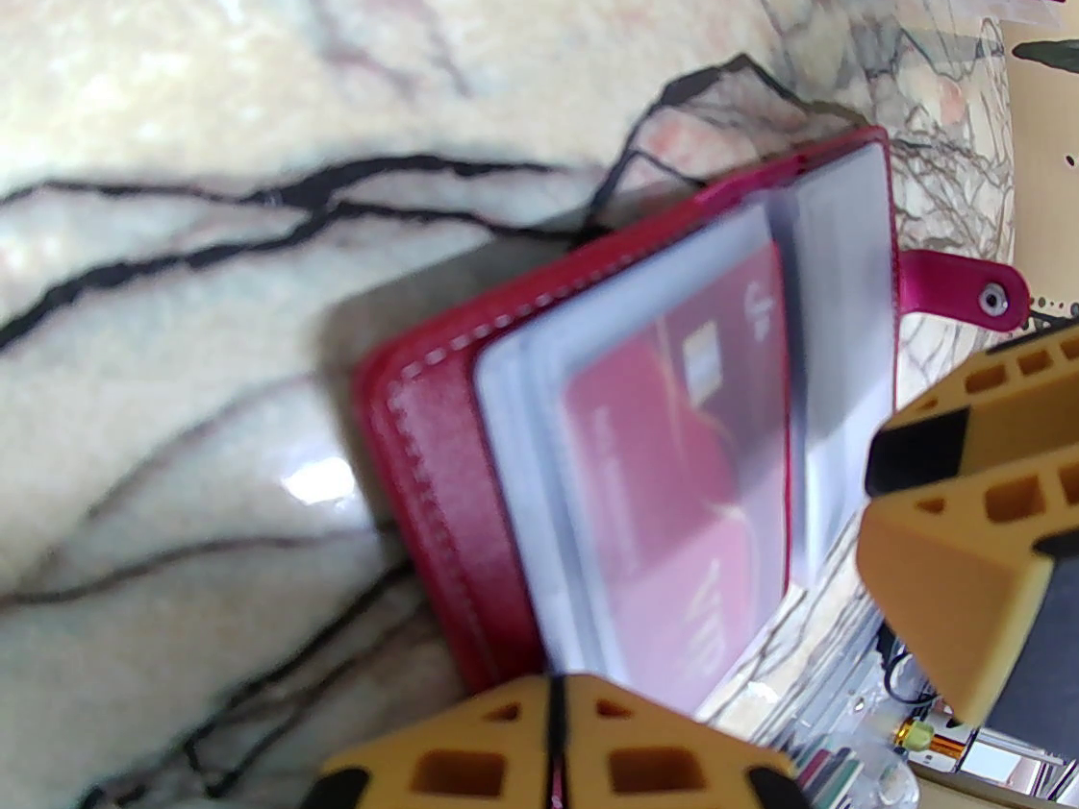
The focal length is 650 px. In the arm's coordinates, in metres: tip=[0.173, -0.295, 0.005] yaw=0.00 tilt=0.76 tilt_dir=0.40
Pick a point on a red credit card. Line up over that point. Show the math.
Red credit card: at (677, 421)
Spot straight below the gripper: (521, 672)
Gap right in the picture ~ 0.020 m
Gap up in the picture ~ 0.039 m
Picture right, in the arm's axes = (cos(yaw), sin(yaw)) = (cos(0.00), sin(0.00)) = (1.000, 0.000)
Picture up, in the arm's axes = (-sin(yaw), cos(yaw)) = (0.000, 1.000)
Move = gap right * picture right + gap up * picture up = 0.020 * (1.000, 0.000) + 0.039 * (0.000, 1.000) = (0.020, 0.039) m
New position = tip + move = (0.173, -0.295) + (0.020, 0.039) = (0.193, -0.256) m
Distance to move = sqrt(0.020**2 + 0.039**2) = 0.044 m
Lined up already (within 0.02 m)? 0.044 >= 0.02, so no
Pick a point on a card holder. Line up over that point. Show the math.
Card holder: at (472, 445)
Spot straight below the gripper: (521, 672)
Gap right in the picture ~ -0.013 m
Gap up in the picture ~ 0.042 m
Picture right, in the arm's axes = (cos(yaw), sin(yaw)) = (cos(0.00), sin(0.00)) = (1.000, 0.000)
Picture up, in the arm's axes = (-sin(yaw), cos(yaw)) = (0.000, 1.000)
Move = gap right * picture right + gap up * picture up = -0.013 * (1.000, 0.000) + 0.042 * (0.000, 1.000) = (-0.013, 0.042) m
New position = tip + move = (0.173, -0.295) + (-0.013, 0.042) = (0.160, -0.253) m
Distance to move = sqrt((-0.013)**2 + 0.042**2) = 0.044 m
Lined up already (within 0.02 m)? 0.044 >= 0.02, so no
